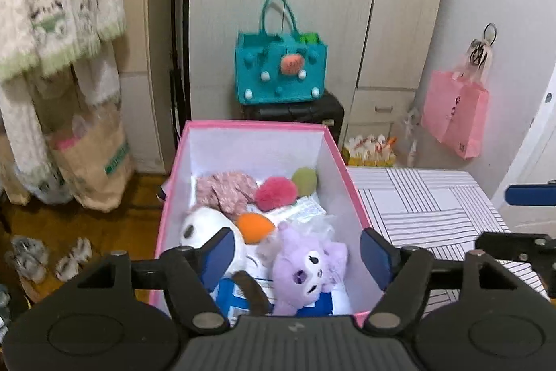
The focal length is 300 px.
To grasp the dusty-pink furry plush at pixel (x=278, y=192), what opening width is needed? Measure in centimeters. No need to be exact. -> 6 cm
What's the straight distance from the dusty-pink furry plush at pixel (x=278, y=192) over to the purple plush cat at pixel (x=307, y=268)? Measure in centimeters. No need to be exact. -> 15 cm
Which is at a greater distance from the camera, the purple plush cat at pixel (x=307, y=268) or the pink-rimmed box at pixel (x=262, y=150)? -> the pink-rimmed box
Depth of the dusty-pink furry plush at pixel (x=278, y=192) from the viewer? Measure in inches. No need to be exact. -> 17 in
